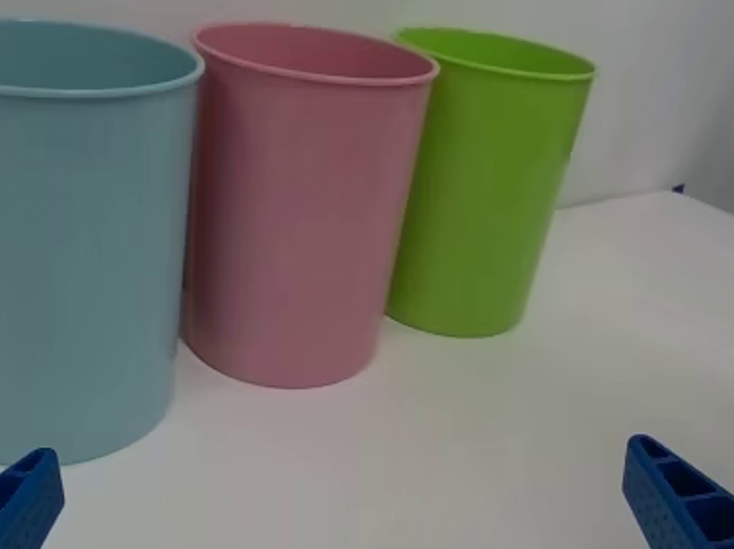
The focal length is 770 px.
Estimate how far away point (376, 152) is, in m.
0.480
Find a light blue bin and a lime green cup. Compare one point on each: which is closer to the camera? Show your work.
Light blue bin: at (43, 228), depth ≈ 38.1 cm
Lime green cup: at (483, 178), depth ≈ 58.2 cm
Comparison: 38.1 < 58.2
Answer: light blue bin
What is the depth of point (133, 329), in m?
0.430
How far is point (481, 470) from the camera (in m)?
0.488
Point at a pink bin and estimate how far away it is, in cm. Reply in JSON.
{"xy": [300, 201], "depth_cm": 47.6}
